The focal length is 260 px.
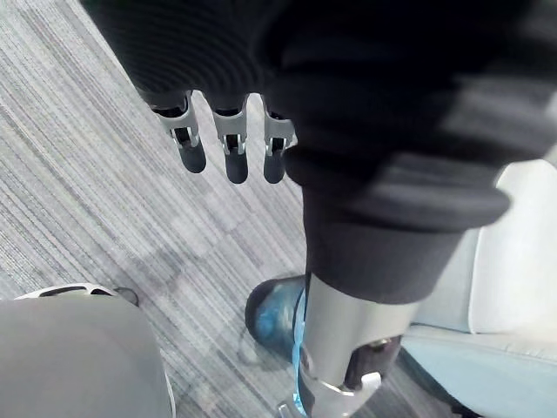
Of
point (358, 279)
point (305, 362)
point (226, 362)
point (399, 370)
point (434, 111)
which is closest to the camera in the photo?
point (434, 111)

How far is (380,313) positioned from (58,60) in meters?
0.748

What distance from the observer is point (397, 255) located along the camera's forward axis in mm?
68

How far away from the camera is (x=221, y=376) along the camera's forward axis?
59.7cm

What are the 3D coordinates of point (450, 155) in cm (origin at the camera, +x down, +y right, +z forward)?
(-1.2, 3.3, 5.4)

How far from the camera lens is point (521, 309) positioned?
21.50 inches

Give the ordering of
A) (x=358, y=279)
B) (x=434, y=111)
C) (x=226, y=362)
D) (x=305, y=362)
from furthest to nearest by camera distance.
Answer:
1. (x=226, y=362)
2. (x=305, y=362)
3. (x=358, y=279)
4. (x=434, y=111)

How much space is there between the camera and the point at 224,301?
62.4 cm

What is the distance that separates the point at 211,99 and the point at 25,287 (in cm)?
59.0

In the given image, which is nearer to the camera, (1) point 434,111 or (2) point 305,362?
(1) point 434,111

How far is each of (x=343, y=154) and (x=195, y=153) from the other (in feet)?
0.397

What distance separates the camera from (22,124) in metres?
0.489

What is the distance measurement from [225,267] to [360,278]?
59.6 centimetres

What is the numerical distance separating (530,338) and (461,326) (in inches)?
4.77

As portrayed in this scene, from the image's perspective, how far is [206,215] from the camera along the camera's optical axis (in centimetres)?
63.1

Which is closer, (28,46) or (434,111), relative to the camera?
(434,111)

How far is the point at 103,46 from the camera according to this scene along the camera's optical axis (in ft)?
1.884

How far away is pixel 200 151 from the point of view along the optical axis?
16.1 centimetres

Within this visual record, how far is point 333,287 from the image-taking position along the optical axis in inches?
3.16

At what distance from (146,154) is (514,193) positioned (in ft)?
2.993

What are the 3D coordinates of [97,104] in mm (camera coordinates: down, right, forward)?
(-231, -393, 552)

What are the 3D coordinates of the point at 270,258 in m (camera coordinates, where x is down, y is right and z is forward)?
(0.112, -0.043, 0.699)
